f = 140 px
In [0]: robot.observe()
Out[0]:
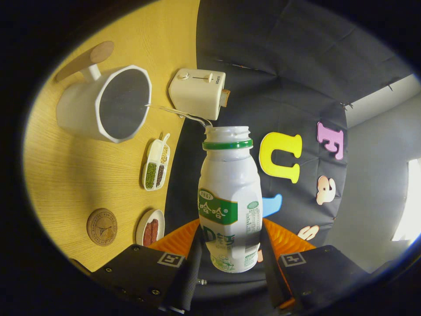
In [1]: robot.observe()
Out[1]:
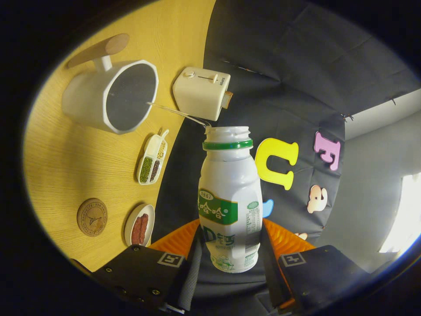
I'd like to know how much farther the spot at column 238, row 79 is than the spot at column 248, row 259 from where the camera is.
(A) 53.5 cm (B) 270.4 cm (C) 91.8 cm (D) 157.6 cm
C
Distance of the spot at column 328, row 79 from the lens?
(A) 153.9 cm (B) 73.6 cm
B
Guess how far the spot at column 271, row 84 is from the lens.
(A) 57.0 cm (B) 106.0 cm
B
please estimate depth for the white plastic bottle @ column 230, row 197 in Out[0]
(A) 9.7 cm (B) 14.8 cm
A
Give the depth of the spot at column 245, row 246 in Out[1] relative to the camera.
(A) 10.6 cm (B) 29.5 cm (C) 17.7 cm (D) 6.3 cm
A
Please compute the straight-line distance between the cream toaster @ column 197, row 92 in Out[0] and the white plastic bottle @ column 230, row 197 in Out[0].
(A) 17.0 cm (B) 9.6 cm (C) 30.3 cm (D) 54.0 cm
D
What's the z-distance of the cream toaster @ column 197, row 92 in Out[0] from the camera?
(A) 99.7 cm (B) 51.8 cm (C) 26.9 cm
B
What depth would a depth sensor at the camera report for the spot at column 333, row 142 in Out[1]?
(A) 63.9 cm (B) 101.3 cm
B
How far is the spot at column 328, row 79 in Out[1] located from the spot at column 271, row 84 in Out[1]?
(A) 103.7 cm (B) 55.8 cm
B
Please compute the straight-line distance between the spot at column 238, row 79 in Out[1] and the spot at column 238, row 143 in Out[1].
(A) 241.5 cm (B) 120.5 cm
B
